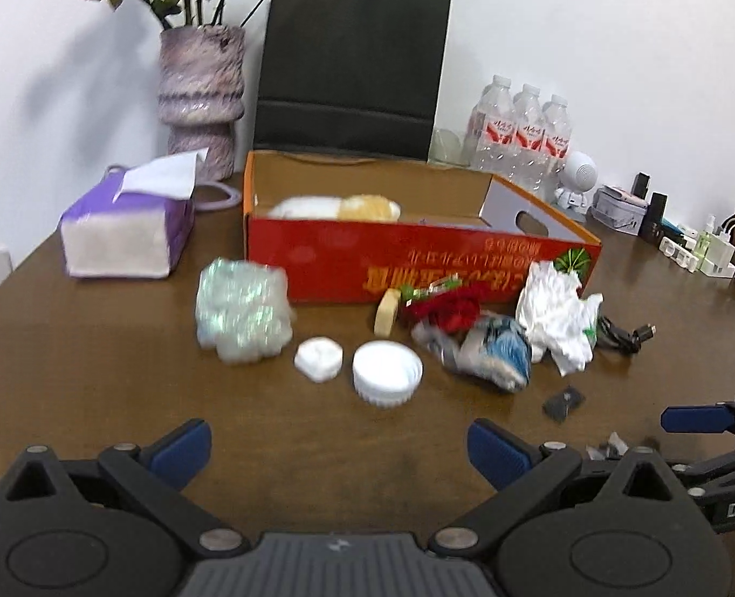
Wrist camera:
Input: How far apart, point to point, are the point at (160,19) and the plush toy seen at (336,208)?
Output: 39.5 cm.
Input: Say the depth of the plush toy seen at (336,208).
Output: 35.3 cm.
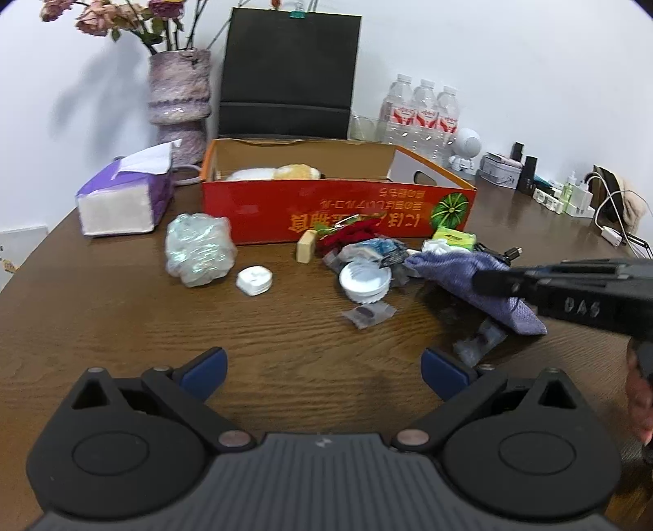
Input: How far apart, point to point, are the tan block seen at (306,246) and the purple tissue pack seen at (123,196)?
Output: 21.6 cm.
Input: Say the depth of the tan block seen at (306,246).
Output: 28.3 cm.
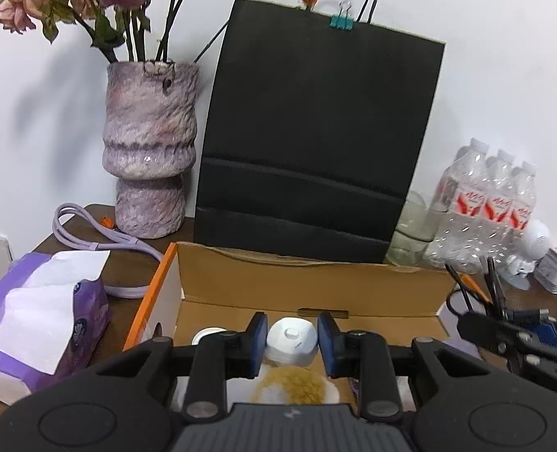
Input: How far apart, point to point, are the black paper bag seen at (320,141) and the purple tissue pack seen at (36,318)?
Output: 32.9 cm.
Input: Say the depth of the purple tissue pack seen at (36,318).
Output: 15.9 cm.
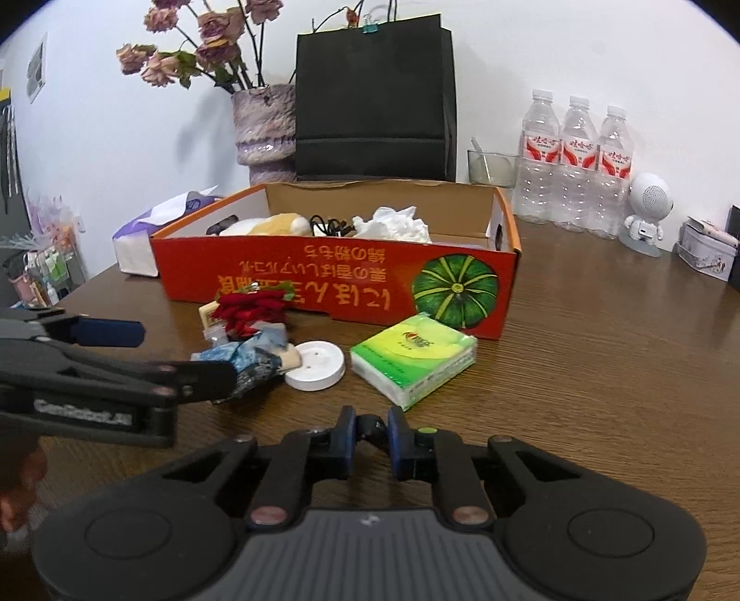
Input: How far apart, point to point, are the orange cardboard box seen at (342,282) and the small black clip seen at (370,423)?
Output: 14.1 cm.
Input: Say the depth of the orange cardboard box seen at (342,282).
Output: 24.7 cm.
